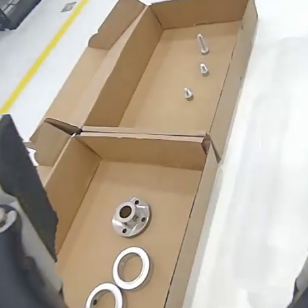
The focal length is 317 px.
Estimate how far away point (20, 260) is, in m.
0.075
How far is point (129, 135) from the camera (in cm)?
44.3
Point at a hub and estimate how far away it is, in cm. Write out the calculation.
Location: (133, 217)
Edge pixels: (122, 236), (140, 200)
Span in the image = sqrt((140 - 122)^2 + (236 - 200)^2) = 40 px
True span: about 5.3 cm
Depth = focal length * true span / span in the image = 317 * 5.3 / 40 = 42.0 cm
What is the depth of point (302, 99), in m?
0.450
